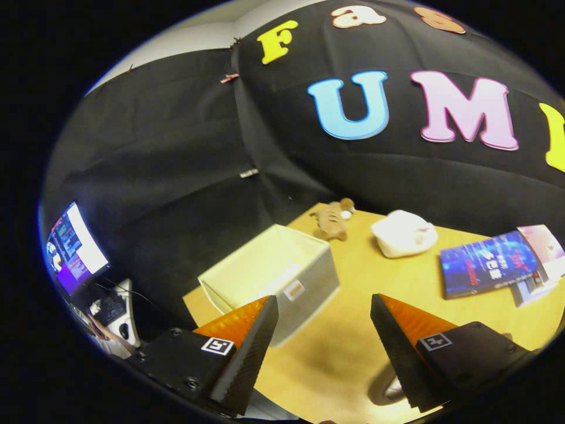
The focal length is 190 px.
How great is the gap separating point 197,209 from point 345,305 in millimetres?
828

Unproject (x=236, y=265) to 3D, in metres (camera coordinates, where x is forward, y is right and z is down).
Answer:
(0.484, -0.127, 0.157)

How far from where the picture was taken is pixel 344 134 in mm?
680

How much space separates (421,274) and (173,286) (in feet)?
3.564

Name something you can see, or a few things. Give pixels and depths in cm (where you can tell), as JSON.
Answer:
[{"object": "yellow wooden table", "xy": [355, 277], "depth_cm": 45.4}, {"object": "keyboard", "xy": [110, 309]}, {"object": "lit monitor", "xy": [73, 248]}, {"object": "brown plush toy", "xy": [331, 220], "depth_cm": 66.2}, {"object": "storage box", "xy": [272, 273], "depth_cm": 55.5}]

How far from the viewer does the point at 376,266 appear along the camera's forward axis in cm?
46.4

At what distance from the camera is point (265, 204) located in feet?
3.751

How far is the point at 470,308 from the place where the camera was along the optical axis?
0.693 feet

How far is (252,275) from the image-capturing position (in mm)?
518

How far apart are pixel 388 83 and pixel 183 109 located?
0.969 metres

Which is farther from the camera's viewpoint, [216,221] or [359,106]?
[216,221]

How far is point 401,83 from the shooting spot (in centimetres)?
41.3

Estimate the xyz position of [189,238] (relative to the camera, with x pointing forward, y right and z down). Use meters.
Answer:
(0.898, -0.483, 0.146)

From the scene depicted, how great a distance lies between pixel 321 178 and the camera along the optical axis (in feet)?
2.925

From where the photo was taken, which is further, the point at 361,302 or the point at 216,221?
the point at 216,221

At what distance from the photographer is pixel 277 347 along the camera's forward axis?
33.0cm

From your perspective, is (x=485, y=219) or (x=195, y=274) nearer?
(x=485, y=219)

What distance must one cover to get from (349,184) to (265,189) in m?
0.506
